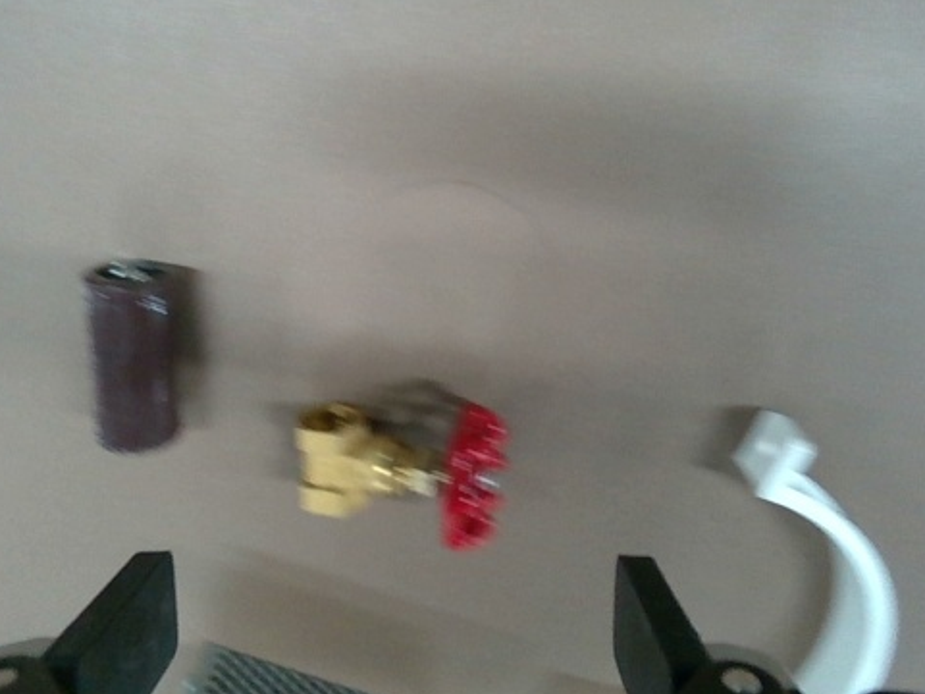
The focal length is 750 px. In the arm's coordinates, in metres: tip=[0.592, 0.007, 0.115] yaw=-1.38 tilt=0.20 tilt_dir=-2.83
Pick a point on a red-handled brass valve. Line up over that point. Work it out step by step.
Red-handled brass valve: at (407, 465)
Spot straight below the gripper: (405, 387)
Gap right in the image: about 0.000 m
Gap up in the image: about -0.020 m
Image right, in the arm's axes = (cos(yaw), sin(yaw)) = (cos(-1.38), sin(-1.38)) = (0.190, -0.982)
Image up, in the arm's axes = (-sin(yaw), cos(yaw)) = (0.982, 0.190)
Move = gap right * image right + gap up * image up = 0.000 * (0.190, -0.982) + (-0.020) * (0.982, 0.190) = (-0.020, -0.004) m
Target = tip + move = (0.592, 0.007) + (-0.020, -0.004) = (0.572, 0.003) m
Length of the move = sqrt((-0.020)^2 + (-0.004)^2) = 0.02040 m
Already lined up (within 0.02 m)? 0.02040 >= 0.02, so no
